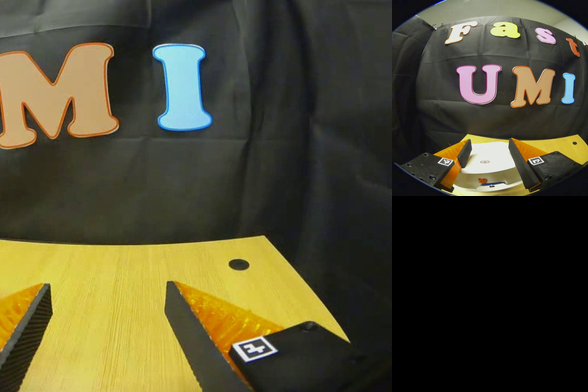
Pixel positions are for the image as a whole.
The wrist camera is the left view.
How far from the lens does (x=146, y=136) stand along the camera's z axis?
0.635 m

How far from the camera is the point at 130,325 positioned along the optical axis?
1.230 feet

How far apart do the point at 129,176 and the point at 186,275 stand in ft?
1.033

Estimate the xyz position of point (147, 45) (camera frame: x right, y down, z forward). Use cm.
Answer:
(-8.9, -44.3, 57.2)

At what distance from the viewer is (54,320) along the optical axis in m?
0.348

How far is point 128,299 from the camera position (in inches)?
17.37

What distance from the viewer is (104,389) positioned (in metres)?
0.238

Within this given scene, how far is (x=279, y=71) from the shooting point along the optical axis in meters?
0.693

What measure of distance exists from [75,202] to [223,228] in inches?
17.07

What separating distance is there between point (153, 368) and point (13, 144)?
0.648 metres

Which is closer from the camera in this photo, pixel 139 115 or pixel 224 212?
pixel 139 115

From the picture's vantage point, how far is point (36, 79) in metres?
0.503

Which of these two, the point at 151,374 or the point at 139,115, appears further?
the point at 139,115

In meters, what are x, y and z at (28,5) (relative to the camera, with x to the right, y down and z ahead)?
(-0.398, -0.639, 0.437)

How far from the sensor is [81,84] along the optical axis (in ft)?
1.789

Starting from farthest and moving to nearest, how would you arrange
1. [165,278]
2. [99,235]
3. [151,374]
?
[99,235]
[165,278]
[151,374]

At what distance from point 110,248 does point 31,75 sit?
551 millimetres
